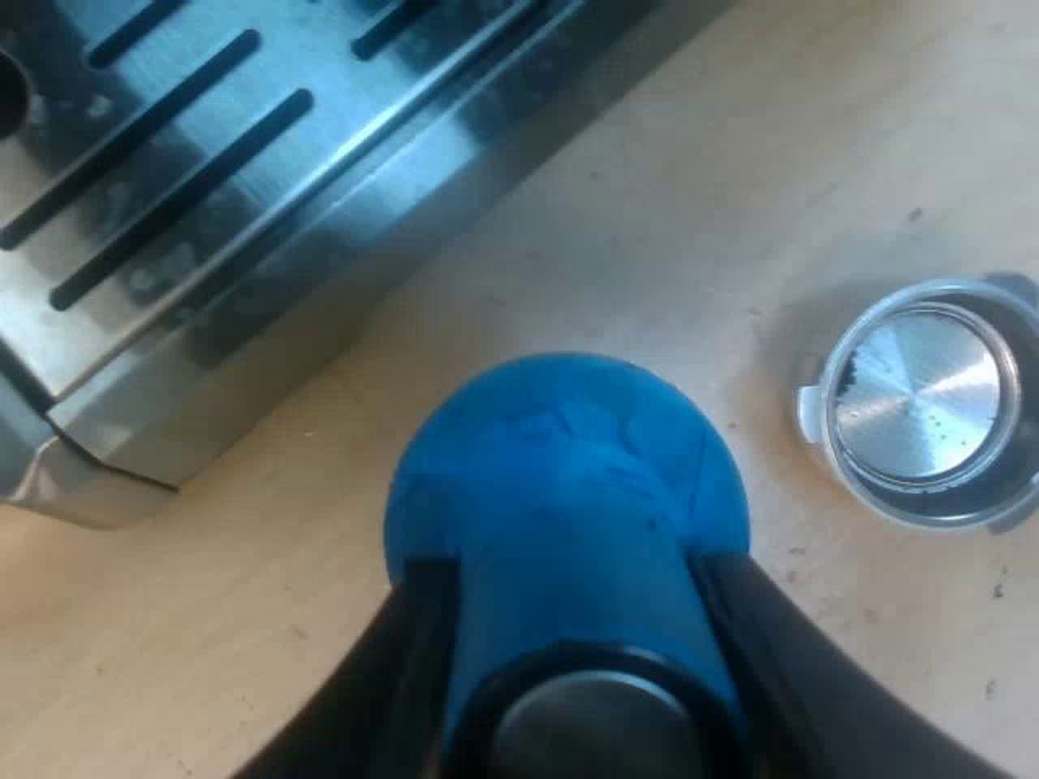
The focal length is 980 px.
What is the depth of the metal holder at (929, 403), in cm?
23.6
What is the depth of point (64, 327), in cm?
19.8
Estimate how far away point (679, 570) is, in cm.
9.8
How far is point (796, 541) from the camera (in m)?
0.268
